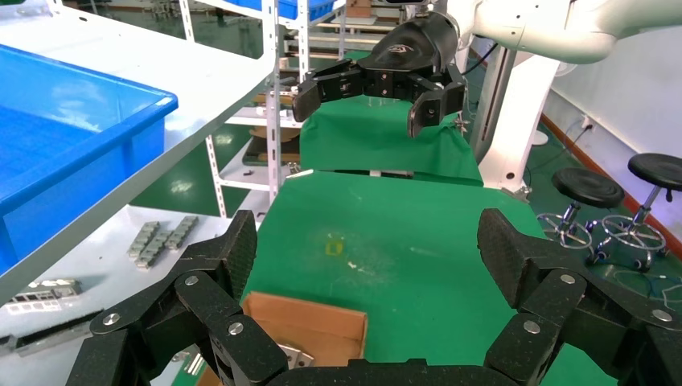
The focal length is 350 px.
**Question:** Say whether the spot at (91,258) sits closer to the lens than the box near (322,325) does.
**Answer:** no

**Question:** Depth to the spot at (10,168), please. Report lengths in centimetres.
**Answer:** That's 32.5 centimetres.

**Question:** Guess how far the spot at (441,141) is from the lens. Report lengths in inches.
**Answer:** The camera is 52.0 inches from the spot at (441,141).

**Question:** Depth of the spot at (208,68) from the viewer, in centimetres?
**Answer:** Looks like 63.6 centimetres.

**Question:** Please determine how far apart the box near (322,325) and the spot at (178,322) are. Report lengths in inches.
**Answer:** Straight line: 17.3 inches.

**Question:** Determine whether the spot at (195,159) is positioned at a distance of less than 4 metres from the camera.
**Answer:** yes

